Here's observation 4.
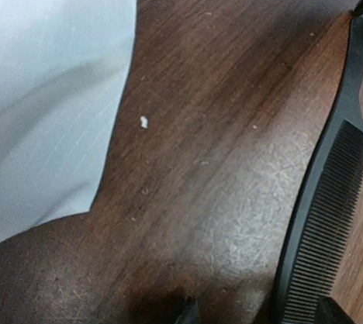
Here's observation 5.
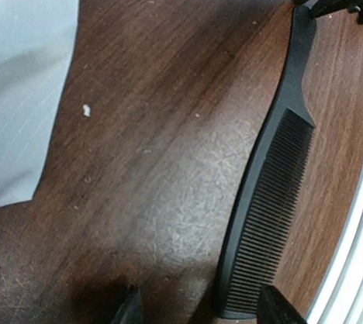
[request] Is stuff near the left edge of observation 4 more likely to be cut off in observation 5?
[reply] yes
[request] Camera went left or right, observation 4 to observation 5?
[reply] right
